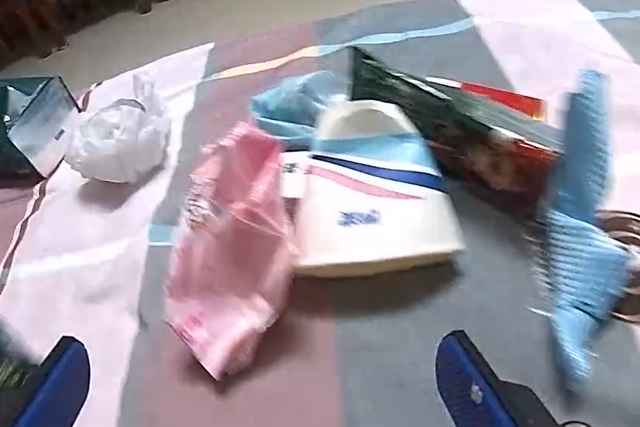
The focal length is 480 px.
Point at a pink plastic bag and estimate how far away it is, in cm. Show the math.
Location: (235, 243)
Endpoints: (204, 368), (267, 133)
Size in the image = √((267 − 204)² + (368 − 133)²) = 243 px
True size ≈ 12.0 cm
Distance = focal length × true size ÷ size in the image = 480 × 12.0 ÷ 243 = 23.7 cm
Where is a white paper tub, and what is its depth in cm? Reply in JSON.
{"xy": [374, 212], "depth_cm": 23.2}
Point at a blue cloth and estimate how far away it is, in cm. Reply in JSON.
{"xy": [579, 243], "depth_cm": 18.9}
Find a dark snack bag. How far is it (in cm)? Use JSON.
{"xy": [451, 127], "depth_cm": 23.9}
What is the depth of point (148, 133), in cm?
35.8
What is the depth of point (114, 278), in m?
0.31
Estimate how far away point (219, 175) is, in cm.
22.4
